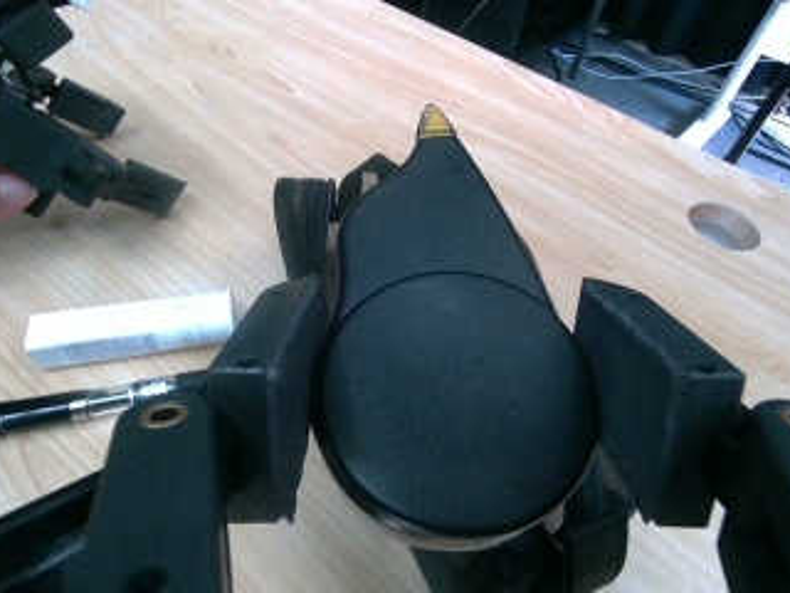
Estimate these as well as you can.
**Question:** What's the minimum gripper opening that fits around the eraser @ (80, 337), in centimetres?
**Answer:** The eraser @ (80, 337) is approximately 2.4 cm in width.

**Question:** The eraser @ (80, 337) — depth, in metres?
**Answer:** The eraser @ (80, 337) sits 0.236 m from the camera.

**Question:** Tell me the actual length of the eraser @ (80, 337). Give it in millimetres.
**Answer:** The longest visible dimension of the eraser @ (80, 337) is 87 mm.

